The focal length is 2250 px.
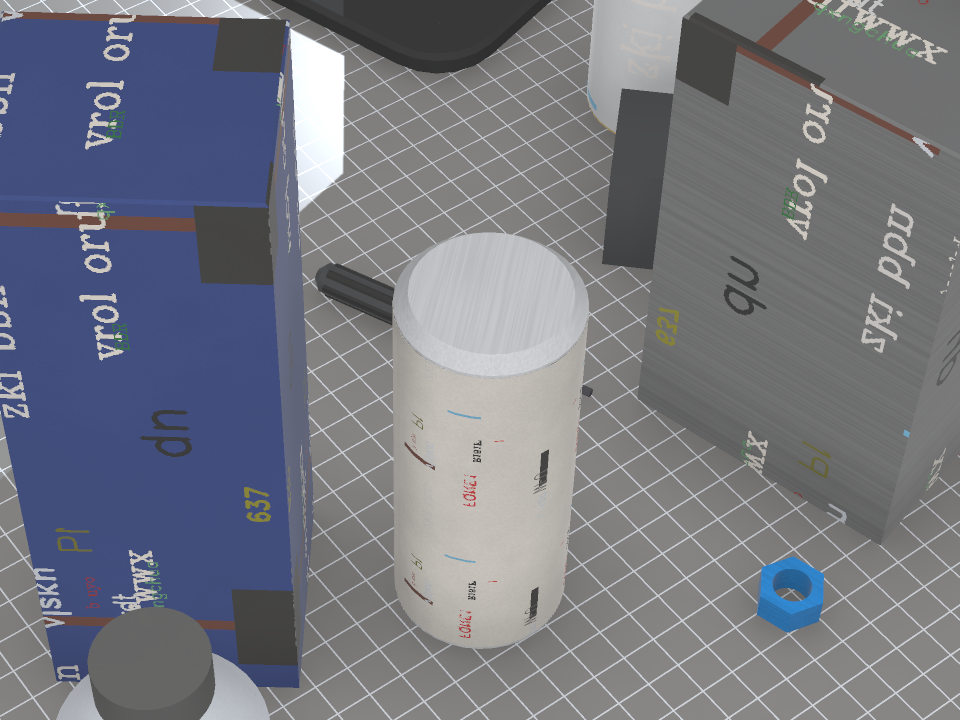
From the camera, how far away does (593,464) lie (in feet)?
2.421

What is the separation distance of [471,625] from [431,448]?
7.9 centimetres

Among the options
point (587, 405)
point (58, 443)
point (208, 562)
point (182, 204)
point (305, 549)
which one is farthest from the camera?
point (587, 405)

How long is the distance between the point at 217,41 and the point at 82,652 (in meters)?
0.201

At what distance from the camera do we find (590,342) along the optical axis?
0.774m

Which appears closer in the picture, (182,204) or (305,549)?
(182,204)

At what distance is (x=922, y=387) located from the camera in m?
0.661

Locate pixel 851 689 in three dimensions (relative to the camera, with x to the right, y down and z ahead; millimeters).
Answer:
(113, 100, 682)

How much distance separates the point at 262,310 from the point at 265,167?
38mm

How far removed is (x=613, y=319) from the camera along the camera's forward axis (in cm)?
78.1

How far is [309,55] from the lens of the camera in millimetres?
869

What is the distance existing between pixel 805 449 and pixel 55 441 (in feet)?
0.810

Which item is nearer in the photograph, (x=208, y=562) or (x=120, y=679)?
(x=120, y=679)

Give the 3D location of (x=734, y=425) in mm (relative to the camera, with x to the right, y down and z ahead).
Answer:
(83, 21, 730)

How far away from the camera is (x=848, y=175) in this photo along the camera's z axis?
62.7 cm

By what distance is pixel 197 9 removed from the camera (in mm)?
886

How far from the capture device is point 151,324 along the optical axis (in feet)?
1.826
